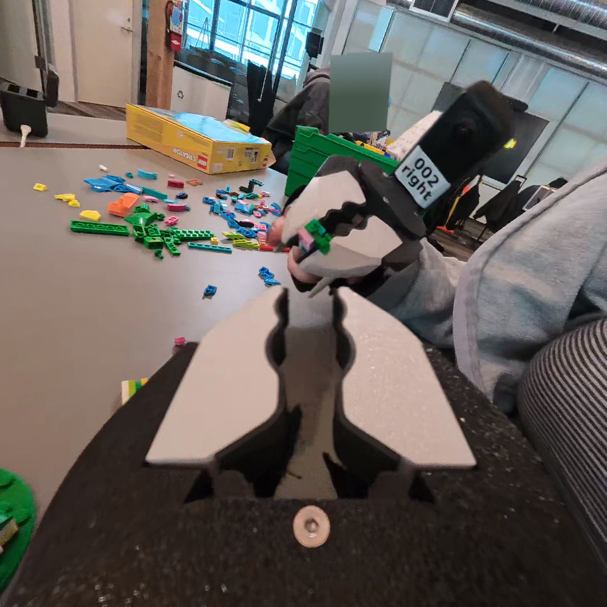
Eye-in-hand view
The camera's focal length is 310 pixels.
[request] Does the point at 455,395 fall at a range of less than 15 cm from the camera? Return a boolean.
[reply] true
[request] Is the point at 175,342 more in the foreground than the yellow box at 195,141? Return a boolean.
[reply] true
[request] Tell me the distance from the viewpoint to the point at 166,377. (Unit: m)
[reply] 0.082
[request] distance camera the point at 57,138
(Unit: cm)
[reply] 49.0
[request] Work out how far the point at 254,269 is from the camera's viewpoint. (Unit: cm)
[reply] 34.9
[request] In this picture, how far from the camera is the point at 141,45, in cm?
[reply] 435.7
